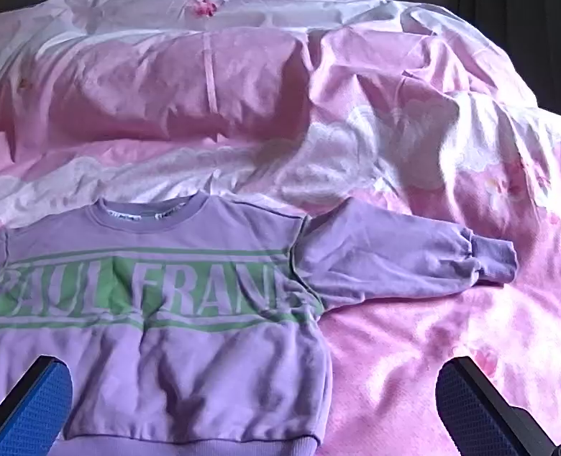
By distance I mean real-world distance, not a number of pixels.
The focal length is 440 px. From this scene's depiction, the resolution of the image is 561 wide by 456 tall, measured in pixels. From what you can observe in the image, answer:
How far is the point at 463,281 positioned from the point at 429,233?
0.08 meters

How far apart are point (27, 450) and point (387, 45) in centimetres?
72.3

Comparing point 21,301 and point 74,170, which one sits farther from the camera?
point 74,170

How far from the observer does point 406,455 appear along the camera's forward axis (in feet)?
1.05

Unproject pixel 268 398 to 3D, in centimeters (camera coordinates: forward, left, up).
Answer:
(35.8, 0.9, -14.5)

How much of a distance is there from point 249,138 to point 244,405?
396 millimetres

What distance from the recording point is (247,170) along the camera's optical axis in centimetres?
61.9

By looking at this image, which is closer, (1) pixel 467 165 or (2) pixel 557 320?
(2) pixel 557 320

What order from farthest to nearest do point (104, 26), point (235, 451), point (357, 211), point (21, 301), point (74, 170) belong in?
point (104, 26) > point (74, 170) > point (357, 211) > point (21, 301) > point (235, 451)

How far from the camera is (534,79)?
1.69 metres

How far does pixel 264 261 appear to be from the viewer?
0.50m

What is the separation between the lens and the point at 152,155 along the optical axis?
2.102 feet

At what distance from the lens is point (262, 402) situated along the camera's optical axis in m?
0.36

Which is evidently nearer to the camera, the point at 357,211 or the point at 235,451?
the point at 235,451

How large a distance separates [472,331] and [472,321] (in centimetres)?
1.8

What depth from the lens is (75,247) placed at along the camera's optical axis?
0.50 metres

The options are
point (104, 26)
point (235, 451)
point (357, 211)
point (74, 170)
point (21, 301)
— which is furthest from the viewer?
point (104, 26)

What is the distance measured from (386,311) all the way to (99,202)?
400mm

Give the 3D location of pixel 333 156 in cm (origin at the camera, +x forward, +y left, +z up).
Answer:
(60.4, -7.3, 9.8)

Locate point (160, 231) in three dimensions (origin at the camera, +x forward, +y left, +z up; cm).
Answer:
(53.6, 14.8, -0.5)

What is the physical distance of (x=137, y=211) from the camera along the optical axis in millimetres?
570

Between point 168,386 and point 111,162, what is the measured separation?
0.40 m

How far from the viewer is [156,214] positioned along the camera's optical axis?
565 mm
